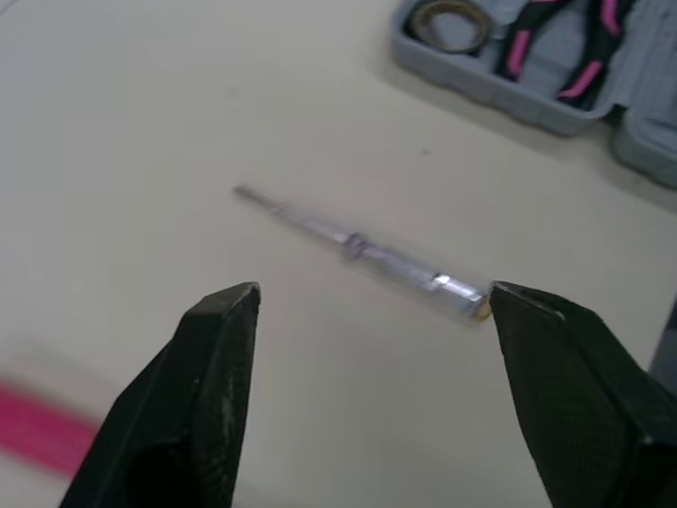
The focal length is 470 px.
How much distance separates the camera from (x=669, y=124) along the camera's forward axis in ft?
0.777

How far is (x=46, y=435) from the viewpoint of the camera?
0.171 metres

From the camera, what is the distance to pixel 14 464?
0.178m

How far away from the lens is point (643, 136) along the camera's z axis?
22.5cm

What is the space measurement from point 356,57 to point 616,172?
151 millimetres

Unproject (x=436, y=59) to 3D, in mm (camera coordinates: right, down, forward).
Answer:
(51, -101, 239)

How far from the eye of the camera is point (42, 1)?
0.275 m

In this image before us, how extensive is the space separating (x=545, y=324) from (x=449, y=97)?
0.657 ft

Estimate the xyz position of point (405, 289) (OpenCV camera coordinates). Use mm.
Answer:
(31, 16, 211)

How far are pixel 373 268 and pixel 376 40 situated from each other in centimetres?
13.7

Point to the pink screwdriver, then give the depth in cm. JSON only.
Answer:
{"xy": [15, 422], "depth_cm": 17.3}

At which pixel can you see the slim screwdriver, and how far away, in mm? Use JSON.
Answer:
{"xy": [364, 251], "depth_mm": 217}

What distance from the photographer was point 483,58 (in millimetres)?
250

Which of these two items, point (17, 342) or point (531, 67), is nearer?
point (17, 342)

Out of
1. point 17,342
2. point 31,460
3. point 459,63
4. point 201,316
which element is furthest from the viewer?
point 459,63

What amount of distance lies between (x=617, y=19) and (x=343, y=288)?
0.681 feet

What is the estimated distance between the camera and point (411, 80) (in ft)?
0.830

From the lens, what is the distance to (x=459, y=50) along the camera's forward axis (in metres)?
0.247

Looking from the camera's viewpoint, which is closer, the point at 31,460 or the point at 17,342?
the point at 31,460
